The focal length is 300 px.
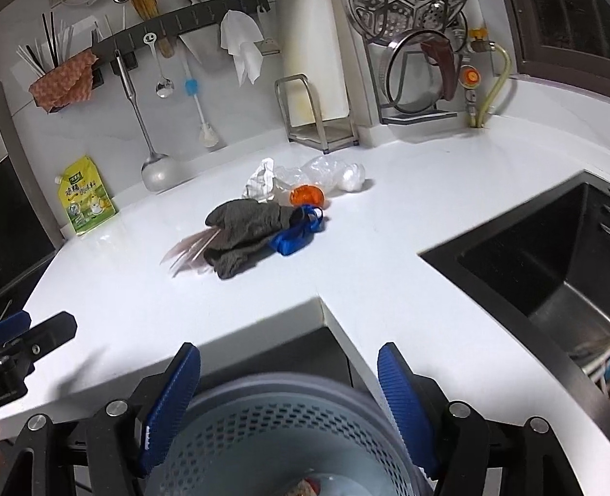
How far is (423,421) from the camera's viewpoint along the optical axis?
2.66 inches

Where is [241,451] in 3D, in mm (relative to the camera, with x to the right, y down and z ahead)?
(-73, 238, 288)

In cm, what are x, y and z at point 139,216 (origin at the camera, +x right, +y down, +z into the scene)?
(-34.5, -7.4, 55.7)

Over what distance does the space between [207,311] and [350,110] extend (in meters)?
0.488

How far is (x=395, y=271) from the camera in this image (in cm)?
24.3

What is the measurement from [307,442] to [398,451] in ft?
0.527

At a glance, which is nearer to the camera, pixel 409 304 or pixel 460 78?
pixel 409 304

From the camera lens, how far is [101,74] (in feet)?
1.643

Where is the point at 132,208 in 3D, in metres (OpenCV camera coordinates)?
(-0.417, -0.107, 0.640)

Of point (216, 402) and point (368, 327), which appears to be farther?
point (216, 402)

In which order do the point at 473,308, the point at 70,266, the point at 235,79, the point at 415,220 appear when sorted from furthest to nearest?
the point at 235,79, the point at 70,266, the point at 415,220, the point at 473,308

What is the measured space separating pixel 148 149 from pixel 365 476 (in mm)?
785

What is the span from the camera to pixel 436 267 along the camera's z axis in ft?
0.766

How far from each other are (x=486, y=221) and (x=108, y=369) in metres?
0.399

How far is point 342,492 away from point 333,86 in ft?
2.107

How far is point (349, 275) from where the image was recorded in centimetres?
25.2

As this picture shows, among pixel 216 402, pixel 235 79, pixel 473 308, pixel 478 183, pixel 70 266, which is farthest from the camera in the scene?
pixel 235 79

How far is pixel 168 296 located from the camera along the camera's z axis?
0.285 meters

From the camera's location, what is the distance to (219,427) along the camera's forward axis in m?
0.261

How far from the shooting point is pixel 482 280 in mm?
215

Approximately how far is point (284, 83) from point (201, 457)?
2.445 feet

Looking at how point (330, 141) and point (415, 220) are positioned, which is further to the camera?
point (330, 141)

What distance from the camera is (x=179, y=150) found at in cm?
67.1
